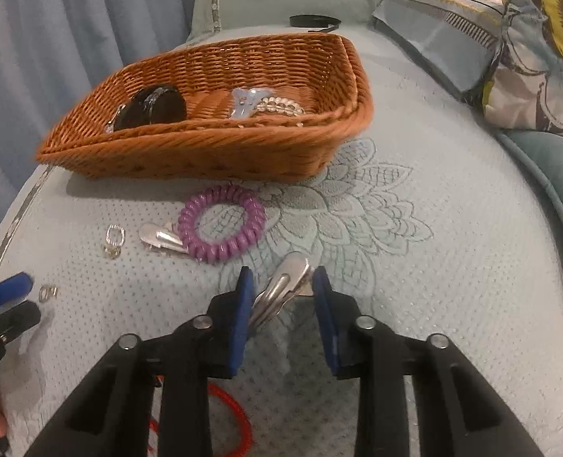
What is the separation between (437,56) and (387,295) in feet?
1.539

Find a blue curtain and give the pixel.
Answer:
(62, 24)

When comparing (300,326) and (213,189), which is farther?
(213,189)

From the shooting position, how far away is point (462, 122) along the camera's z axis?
228 millimetres

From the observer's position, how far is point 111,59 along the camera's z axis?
46.3cm

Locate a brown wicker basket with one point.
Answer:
[188, 152]

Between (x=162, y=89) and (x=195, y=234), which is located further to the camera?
(x=162, y=89)

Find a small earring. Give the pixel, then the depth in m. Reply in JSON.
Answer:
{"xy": [114, 238], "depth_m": 0.153}

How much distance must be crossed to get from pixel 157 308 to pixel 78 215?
0.448ft

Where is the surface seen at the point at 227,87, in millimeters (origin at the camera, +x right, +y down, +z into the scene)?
(-60, -155, 241)

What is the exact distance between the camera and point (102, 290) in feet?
0.425

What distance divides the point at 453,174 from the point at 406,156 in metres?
0.046

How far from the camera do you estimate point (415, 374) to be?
0.065 meters

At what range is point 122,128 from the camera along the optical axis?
162 mm

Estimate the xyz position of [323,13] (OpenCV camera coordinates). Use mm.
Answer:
(158, -809, 673)

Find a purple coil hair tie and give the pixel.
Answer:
[222, 221]

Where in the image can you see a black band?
(313, 20)

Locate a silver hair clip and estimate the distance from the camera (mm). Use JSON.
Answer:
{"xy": [282, 289], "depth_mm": 119}

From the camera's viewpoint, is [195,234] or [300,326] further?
[195,234]

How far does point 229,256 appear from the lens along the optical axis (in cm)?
13.5

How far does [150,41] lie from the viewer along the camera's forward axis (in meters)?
0.575

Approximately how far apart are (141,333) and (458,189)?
0.238 meters

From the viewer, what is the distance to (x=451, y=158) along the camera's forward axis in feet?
0.600
